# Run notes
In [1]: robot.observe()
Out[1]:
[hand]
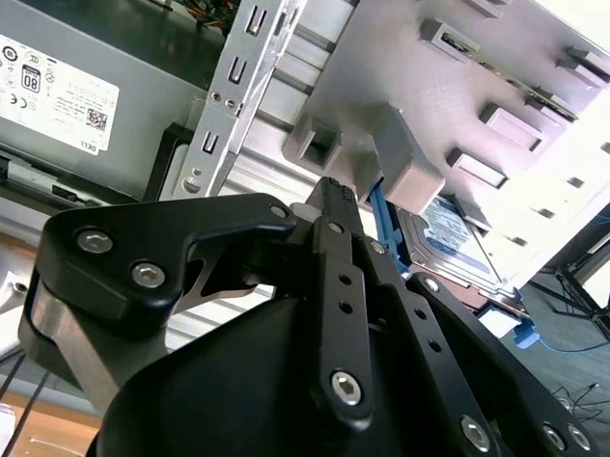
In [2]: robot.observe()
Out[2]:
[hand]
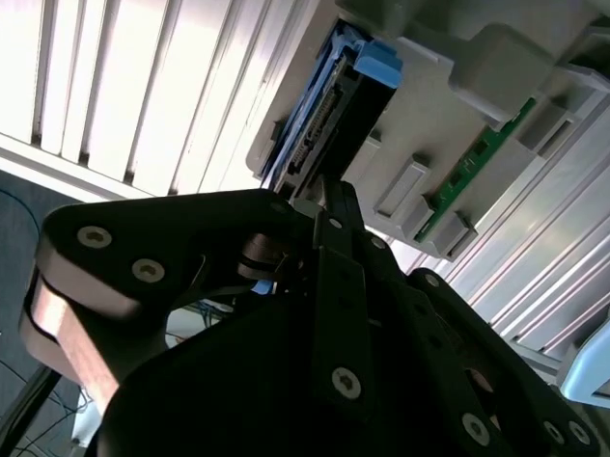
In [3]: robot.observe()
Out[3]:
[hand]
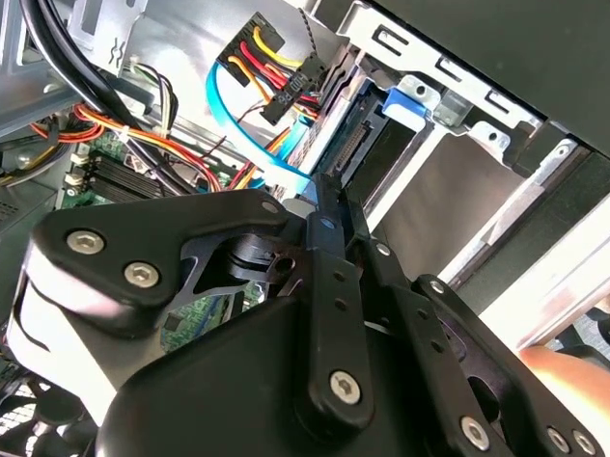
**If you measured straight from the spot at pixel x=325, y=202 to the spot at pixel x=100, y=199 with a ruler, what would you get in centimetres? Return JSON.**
{"value_cm": 27.0}

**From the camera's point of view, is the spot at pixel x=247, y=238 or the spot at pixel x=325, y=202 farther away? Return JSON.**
{"value": "spot at pixel x=325, y=202"}

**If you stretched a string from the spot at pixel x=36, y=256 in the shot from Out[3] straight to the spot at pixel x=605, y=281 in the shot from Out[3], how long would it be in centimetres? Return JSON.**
{"value_cm": 47.7}

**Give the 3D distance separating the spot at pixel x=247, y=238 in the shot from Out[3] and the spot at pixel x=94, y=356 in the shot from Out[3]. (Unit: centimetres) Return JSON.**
{"value_cm": 5.0}

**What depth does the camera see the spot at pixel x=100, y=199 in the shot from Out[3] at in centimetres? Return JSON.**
{"value_cm": 33.2}

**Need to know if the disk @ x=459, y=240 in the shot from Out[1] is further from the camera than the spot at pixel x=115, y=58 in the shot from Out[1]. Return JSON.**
{"value": true}

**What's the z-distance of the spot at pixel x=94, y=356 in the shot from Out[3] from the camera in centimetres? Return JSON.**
{"value_cm": 6.5}

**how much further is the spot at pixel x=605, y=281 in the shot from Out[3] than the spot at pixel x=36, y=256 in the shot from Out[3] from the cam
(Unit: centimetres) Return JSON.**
{"value_cm": 31.9}

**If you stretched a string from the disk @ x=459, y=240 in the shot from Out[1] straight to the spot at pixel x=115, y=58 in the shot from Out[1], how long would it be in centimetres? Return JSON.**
{"value_cm": 26.3}

